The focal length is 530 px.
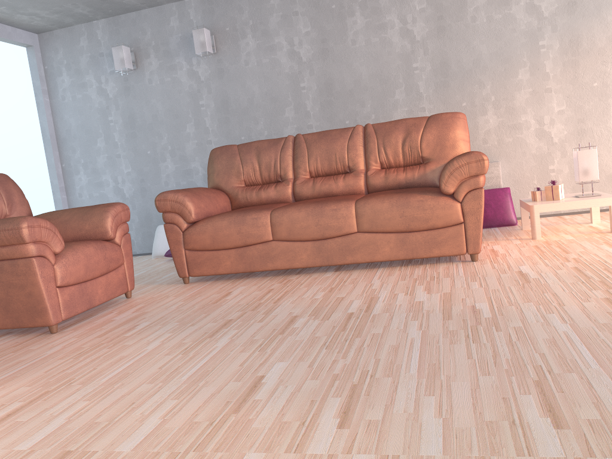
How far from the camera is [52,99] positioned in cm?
570

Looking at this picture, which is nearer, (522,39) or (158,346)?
(158,346)

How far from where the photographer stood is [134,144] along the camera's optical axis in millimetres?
5534

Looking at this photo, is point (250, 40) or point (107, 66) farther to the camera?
point (107, 66)

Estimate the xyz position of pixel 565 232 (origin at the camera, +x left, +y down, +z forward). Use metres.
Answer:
(-1.84, 0.02, 3.75)

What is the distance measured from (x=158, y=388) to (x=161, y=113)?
4.12 m

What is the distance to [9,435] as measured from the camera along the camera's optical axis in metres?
1.58

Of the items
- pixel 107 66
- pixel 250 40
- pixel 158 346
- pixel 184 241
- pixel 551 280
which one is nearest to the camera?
pixel 158 346

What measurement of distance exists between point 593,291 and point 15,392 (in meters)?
2.34

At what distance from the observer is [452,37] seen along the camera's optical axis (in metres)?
4.63

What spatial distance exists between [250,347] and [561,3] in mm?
4014

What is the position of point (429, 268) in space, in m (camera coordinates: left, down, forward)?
(-0.74, 0.23, 3.17)

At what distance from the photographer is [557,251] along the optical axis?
315 centimetres

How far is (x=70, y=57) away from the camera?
18.3ft

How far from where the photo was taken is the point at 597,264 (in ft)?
8.94

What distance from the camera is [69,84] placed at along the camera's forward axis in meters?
5.62

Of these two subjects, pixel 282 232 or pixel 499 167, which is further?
pixel 499 167

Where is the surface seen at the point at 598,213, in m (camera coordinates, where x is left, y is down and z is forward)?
(-2.19, -0.12, 3.96)

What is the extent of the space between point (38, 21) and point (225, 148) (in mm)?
2621

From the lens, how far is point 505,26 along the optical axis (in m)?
4.52

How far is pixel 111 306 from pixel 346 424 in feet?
7.50

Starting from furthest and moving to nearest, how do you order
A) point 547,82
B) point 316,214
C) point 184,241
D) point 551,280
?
point 547,82 > point 184,241 > point 316,214 > point 551,280

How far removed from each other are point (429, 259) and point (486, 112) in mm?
1885
